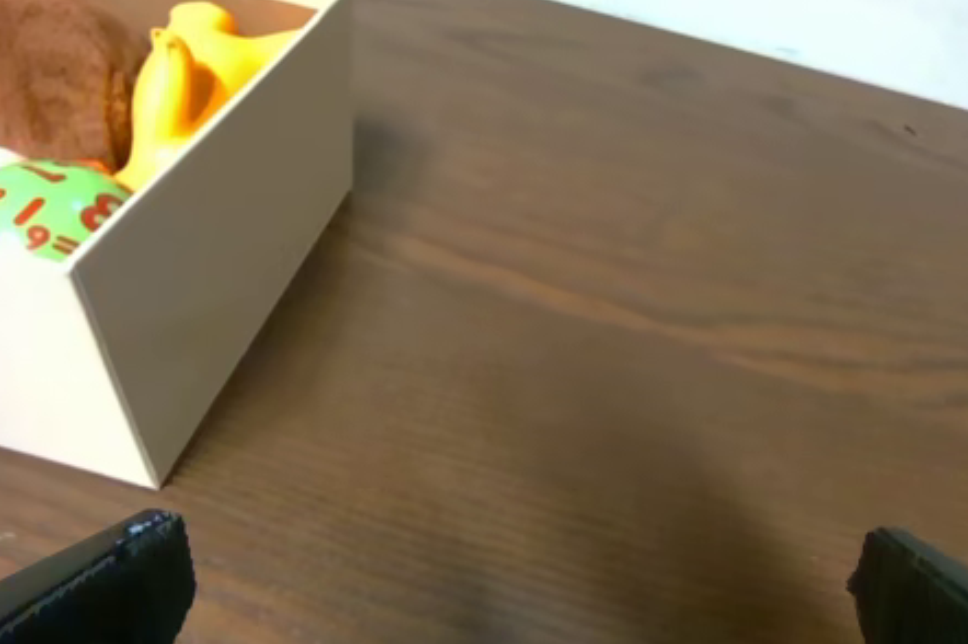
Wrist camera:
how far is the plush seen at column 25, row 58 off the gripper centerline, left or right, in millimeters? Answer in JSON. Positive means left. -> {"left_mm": 187}
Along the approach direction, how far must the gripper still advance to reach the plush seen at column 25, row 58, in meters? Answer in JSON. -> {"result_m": 0.209}
